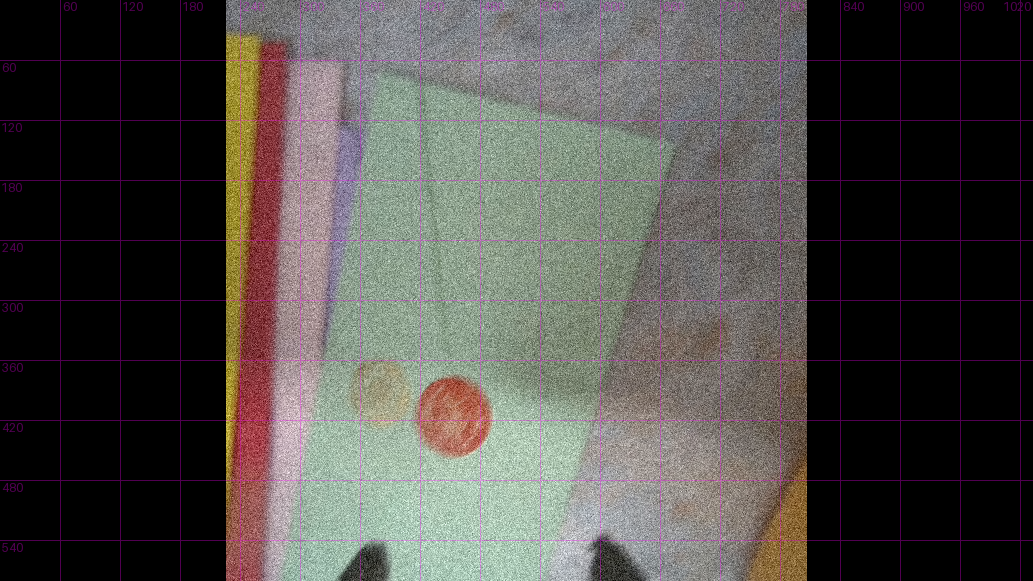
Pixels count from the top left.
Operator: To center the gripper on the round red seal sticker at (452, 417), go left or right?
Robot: left
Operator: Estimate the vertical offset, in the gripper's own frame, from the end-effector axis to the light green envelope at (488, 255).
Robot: up by 4.5 centimeters
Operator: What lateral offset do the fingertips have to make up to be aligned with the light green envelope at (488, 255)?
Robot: left by 0.1 centimeters
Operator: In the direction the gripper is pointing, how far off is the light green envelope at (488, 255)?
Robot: about 8.9 centimeters
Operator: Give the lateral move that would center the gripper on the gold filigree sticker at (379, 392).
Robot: left by 4.7 centimeters
